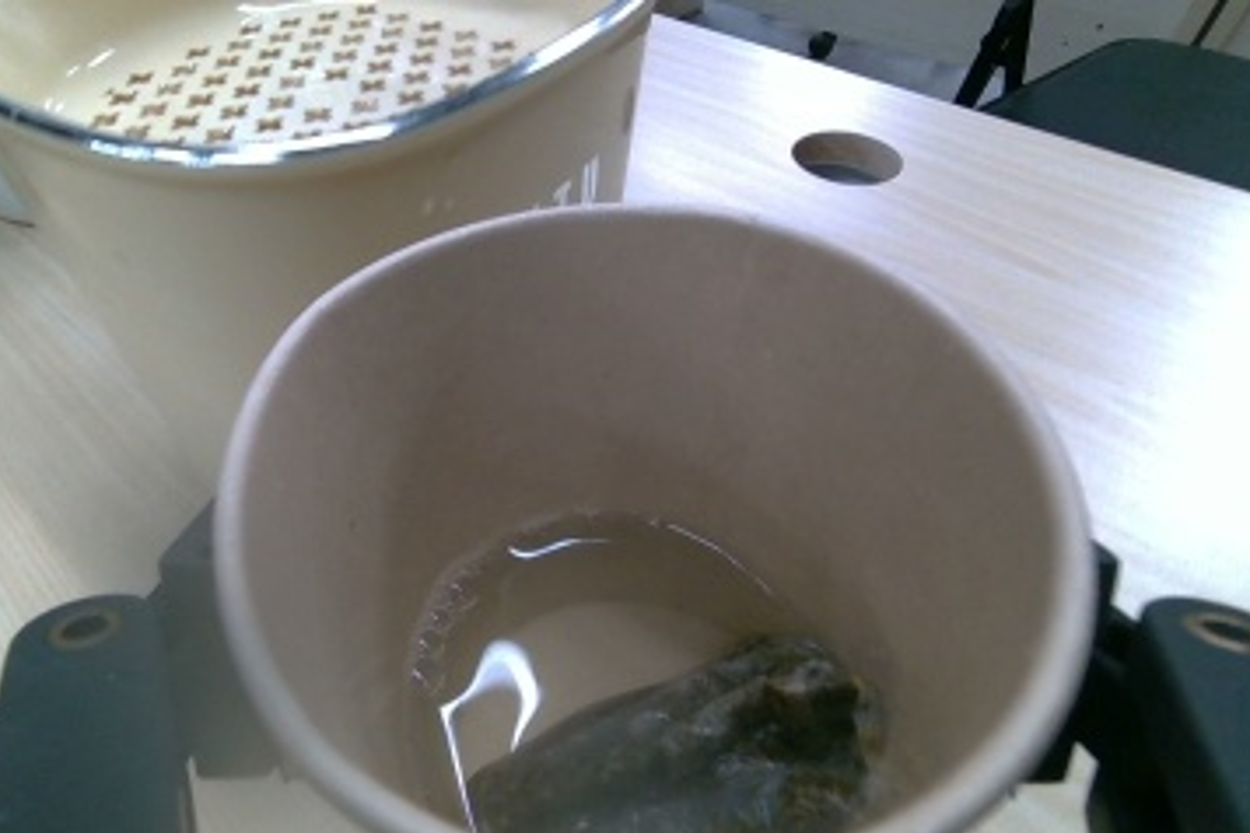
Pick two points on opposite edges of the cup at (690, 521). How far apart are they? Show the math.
Real size ≈ 7.6 cm
Opposite edges: (218, 521), (1083, 521)
Size in the image = 1083 - 218 = 865 px
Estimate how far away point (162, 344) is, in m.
0.17
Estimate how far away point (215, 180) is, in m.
0.12
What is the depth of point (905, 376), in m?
0.09
